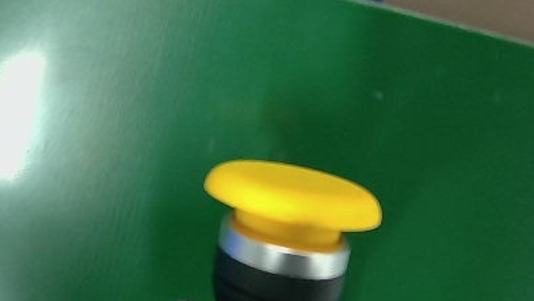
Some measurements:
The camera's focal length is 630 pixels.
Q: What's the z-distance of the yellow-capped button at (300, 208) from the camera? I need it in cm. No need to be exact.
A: The distance between the lens and the yellow-capped button at (300, 208) is 14 cm.
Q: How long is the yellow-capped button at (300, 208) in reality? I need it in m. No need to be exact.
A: A ruler laid along the yellow-capped button at (300, 208) would read about 0.04 m.
